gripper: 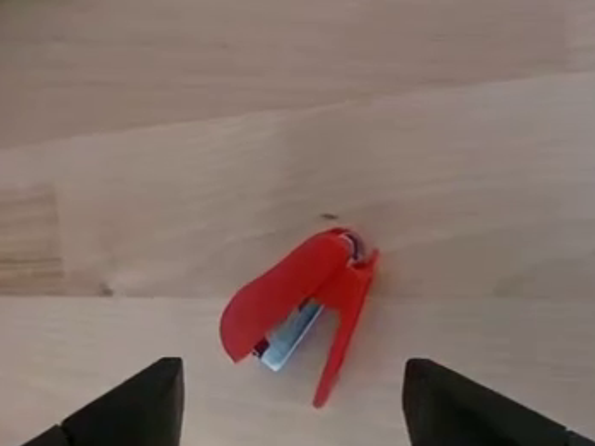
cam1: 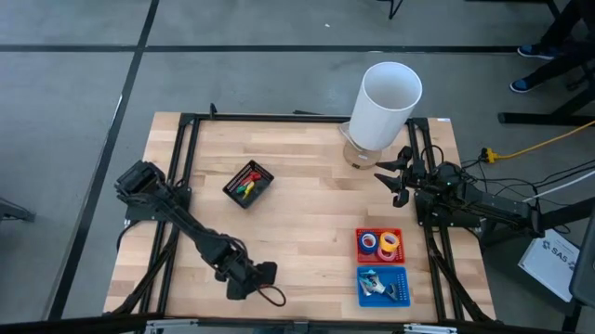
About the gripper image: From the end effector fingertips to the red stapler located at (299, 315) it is 3 cm.
